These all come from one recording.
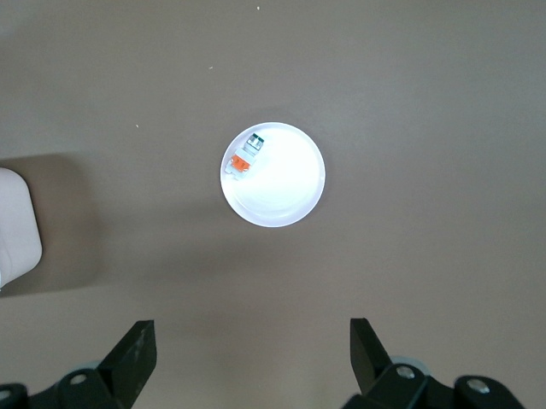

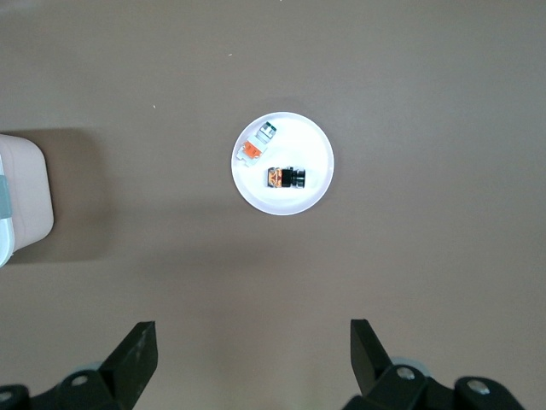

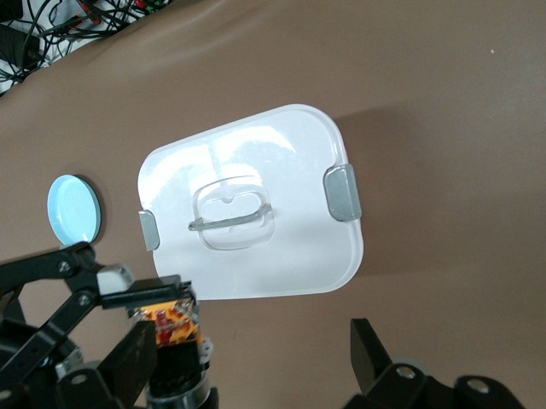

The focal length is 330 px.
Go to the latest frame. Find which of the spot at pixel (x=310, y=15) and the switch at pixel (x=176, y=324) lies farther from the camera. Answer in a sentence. For the spot at pixel (x=310, y=15) versus the switch at pixel (x=176, y=324), the deeper object is the spot at pixel (x=310, y=15).
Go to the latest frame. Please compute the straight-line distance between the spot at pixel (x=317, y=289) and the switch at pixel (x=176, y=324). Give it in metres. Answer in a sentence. In the real scene, the spot at pixel (x=317, y=289) and the switch at pixel (x=176, y=324) are separated by 0.21 m, point to point.
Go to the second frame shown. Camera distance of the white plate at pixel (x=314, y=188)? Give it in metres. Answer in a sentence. The distance from the camera to the white plate at pixel (x=314, y=188) is 0.61 m.
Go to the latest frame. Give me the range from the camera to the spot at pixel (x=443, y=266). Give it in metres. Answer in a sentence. Measured from the camera, the spot at pixel (x=443, y=266) is 0.49 m away.
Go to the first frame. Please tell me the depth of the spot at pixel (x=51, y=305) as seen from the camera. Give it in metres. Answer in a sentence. Relative to the camera, the spot at pixel (x=51, y=305) sits at a depth of 0.64 m.
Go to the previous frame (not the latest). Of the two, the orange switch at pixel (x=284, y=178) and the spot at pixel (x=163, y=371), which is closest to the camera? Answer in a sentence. When the orange switch at pixel (x=284, y=178) and the spot at pixel (x=163, y=371) are compared by distance to the camera, the closer is the orange switch at pixel (x=284, y=178).
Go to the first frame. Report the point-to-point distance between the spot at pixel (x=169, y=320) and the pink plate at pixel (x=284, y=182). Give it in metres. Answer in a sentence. The distance from the spot at pixel (x=169, y=320) to the pink plate at pixel (x=284, y=182) is 0.35 m.
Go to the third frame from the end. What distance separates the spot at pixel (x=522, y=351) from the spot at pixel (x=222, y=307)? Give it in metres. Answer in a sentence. The spot at pixel (x=222, y=307) lies at a distance from the spot at pixel (x=522, y=351) of about 0.59 m.
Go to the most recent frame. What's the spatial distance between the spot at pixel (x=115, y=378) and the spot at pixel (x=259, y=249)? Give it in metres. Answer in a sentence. The spot at pixel (x=259, y=249) lies at a distance from the spot at pixel (x=115, y=378) of about 0.33 m.
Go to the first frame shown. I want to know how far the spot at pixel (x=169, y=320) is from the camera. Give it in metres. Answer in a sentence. In camera coordinates, the spot at pixel (x=169, y=320) has a depth of 0.64 m.
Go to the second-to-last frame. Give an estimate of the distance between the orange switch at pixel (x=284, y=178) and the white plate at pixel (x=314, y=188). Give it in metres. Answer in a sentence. The vector from the orange switch at pixel (x=284, y=178) to the white plate at pixel (x=314, y=188) has a length of 0.06 m.
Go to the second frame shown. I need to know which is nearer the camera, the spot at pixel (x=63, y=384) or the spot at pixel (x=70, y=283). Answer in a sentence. Between the spot at pixel (x=70, y=283) and the spot at pixel (x=63, y=384), the nearer to the camera turns out to be the spot at pixel (x=63, y=384).
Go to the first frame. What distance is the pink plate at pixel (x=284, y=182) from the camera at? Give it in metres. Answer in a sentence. The pink plate at pixel (x=284, y=182) is at a depth of 0.59 m.
